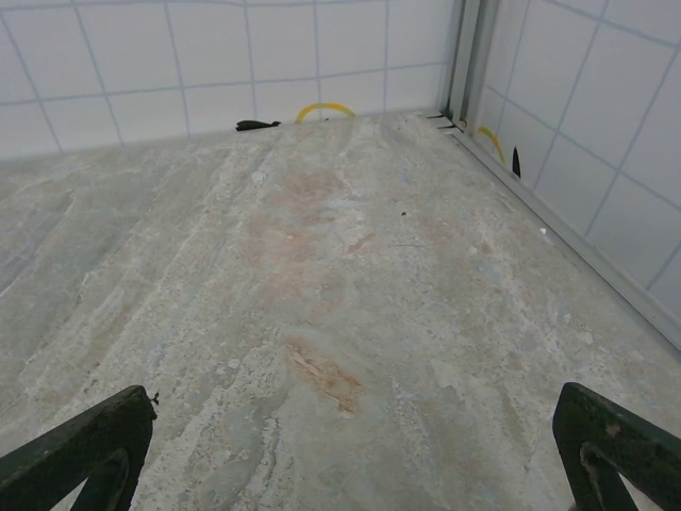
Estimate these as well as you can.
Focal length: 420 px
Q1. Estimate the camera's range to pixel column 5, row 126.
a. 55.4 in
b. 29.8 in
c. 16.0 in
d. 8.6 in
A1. c

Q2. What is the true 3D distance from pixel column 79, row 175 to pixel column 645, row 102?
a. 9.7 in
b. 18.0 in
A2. b

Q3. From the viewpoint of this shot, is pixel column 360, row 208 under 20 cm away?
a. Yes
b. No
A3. b

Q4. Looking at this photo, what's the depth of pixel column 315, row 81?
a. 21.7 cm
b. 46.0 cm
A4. b

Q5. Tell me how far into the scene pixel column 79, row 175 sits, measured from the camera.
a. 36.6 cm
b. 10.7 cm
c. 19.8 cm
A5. a

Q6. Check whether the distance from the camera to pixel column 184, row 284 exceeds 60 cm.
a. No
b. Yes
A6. a

